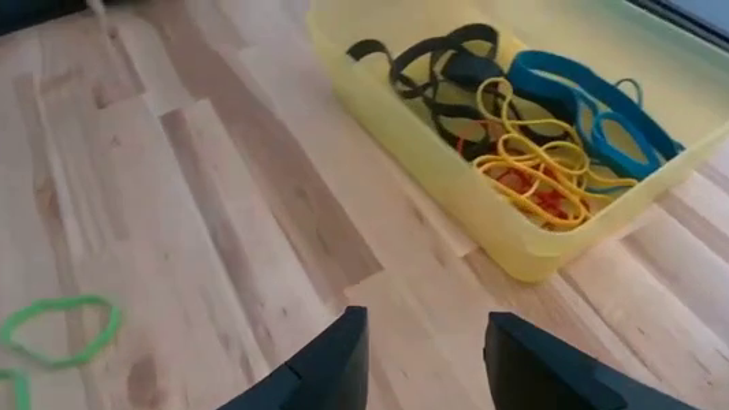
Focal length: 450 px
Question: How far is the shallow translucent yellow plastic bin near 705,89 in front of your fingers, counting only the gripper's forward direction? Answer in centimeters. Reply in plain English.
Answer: Still 20.7 centimetres.

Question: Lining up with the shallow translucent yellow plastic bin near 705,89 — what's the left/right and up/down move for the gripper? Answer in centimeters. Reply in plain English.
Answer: Just 19.2 centimetres to the right and 5.3 centimetres up.

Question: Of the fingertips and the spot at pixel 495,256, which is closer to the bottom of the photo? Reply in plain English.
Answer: The fingertips are closer to the bottom edge than the spot at pixel 495,256.

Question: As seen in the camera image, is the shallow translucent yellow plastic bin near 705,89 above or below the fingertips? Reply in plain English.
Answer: In the camera image, the shallow translucent yellow plastic bin near 705,89 is above the fingertips.

